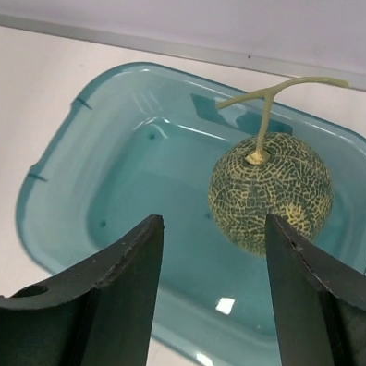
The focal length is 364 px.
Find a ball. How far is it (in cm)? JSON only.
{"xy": [271, 192], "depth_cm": 28.6}
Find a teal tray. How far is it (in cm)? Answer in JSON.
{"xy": [67, 186], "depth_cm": 42.5}
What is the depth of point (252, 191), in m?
0.290
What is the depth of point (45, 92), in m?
0.535
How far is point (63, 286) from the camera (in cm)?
7.6
